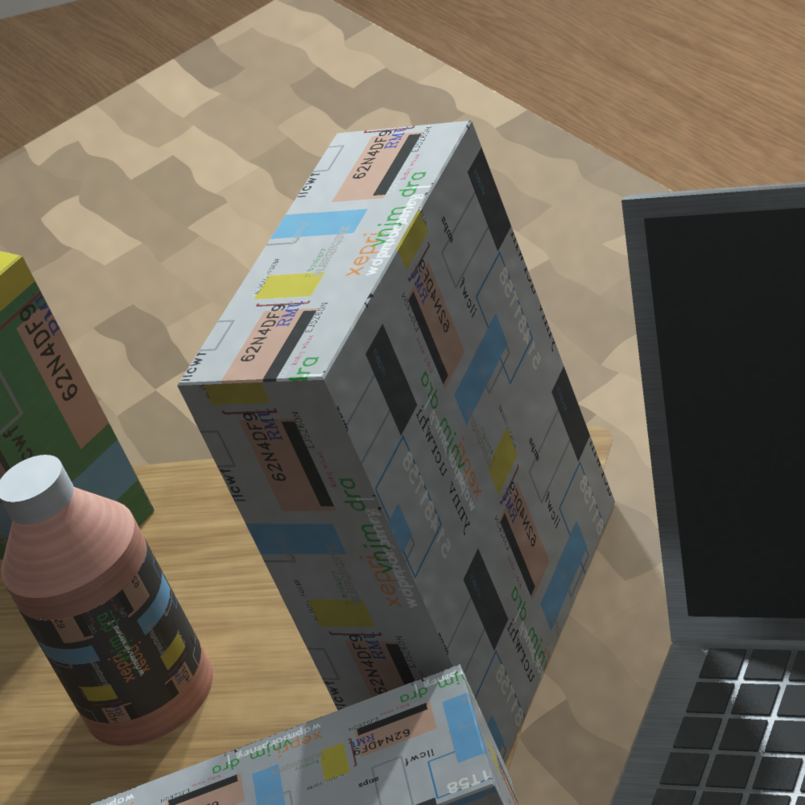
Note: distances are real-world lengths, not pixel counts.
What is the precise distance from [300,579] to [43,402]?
250mm

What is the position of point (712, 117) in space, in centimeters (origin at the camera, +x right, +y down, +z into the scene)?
(34.8, -32.0, 273.1)

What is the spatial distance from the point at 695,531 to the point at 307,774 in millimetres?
189

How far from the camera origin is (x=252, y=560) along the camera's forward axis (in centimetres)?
116.6

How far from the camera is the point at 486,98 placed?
144.4 centimetres

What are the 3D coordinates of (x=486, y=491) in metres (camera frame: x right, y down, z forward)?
(0.034, 0.036, 0.991)

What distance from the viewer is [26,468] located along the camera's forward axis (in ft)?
3.43

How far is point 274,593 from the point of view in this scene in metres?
1.14

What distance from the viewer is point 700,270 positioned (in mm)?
965

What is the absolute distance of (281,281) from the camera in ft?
3.08

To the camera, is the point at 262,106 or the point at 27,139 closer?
the point at 262,106

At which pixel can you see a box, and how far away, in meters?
(405, 427), 0.931 meters

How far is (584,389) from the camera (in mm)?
1184

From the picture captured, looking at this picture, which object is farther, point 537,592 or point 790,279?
point 537,592

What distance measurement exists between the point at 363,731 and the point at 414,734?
0.074 ft

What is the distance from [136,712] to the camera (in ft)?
3.53

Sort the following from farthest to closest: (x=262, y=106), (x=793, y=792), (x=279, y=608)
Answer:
(x=262, y=106) > (x=279, y=608) > (x=793, y=792)

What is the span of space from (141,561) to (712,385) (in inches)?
10.33
